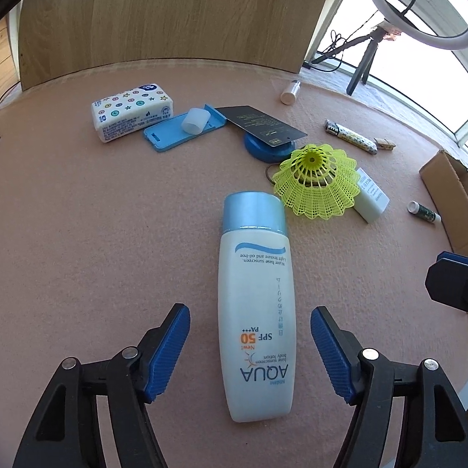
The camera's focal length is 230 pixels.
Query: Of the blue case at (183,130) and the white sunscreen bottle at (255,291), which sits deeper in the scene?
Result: the blue case
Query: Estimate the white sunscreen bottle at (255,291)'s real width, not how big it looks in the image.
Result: 4.9 centimetres
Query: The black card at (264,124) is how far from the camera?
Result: 24.2 centimetres
